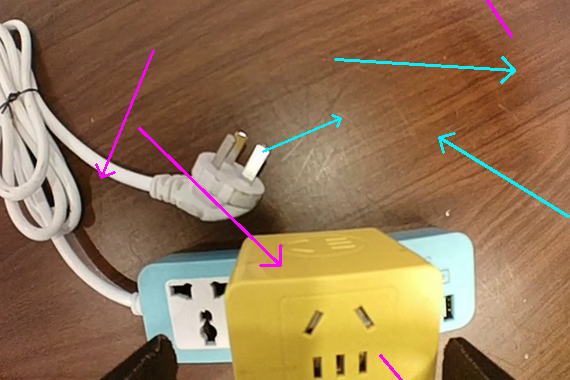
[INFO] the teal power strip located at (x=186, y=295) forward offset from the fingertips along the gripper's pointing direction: 0.050 metres
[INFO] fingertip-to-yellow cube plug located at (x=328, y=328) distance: 0.015 metres
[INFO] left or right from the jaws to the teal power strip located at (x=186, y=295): left
